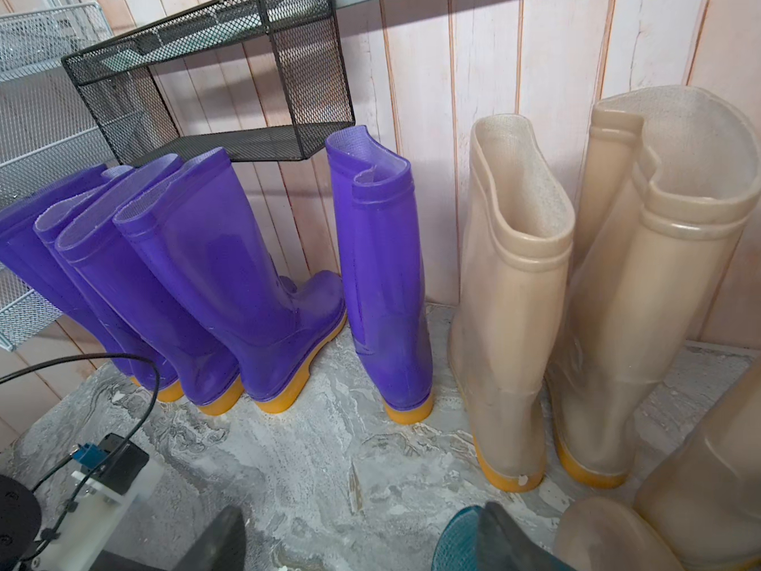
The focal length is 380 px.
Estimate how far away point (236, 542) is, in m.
0.092
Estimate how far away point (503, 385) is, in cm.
25.2
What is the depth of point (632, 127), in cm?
24.7
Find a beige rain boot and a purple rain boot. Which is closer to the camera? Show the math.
Beige rain boot: at (511, 279), depth: about 19.7 cm
Purple rain boot: at (372, 173), depth: about 28.0 cm
Depths: 19.7 < 28.0
Answer: beige rain boot
